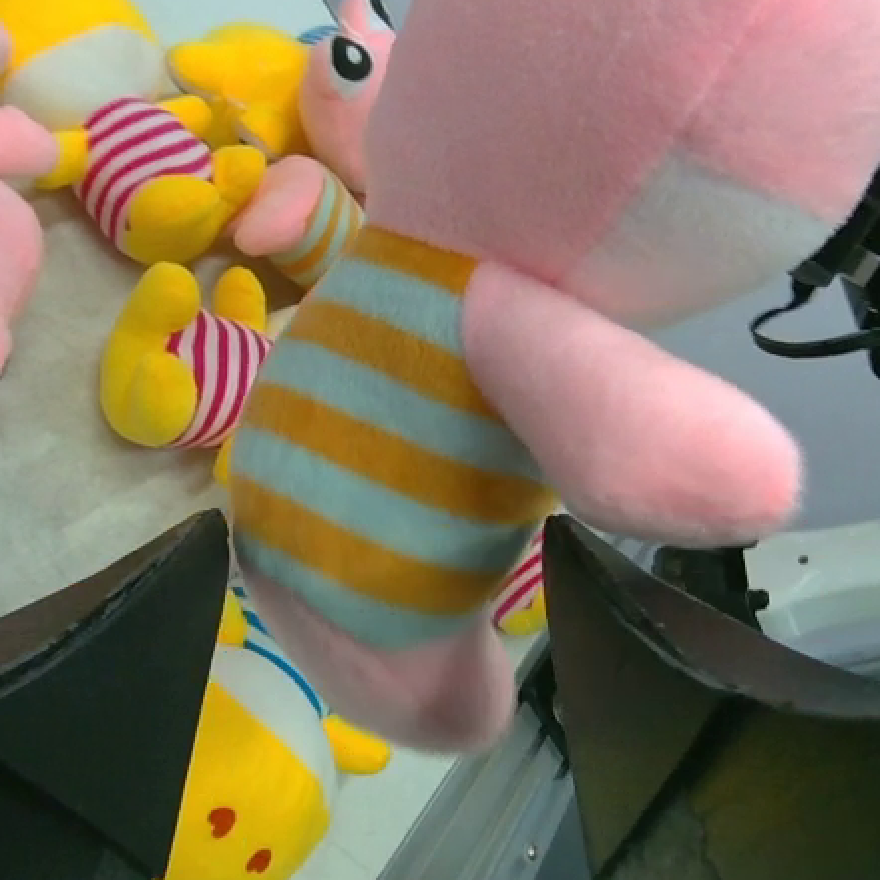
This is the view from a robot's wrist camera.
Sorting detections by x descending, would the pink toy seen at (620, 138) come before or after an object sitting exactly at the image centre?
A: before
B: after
A
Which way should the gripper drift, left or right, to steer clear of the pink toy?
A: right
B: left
B
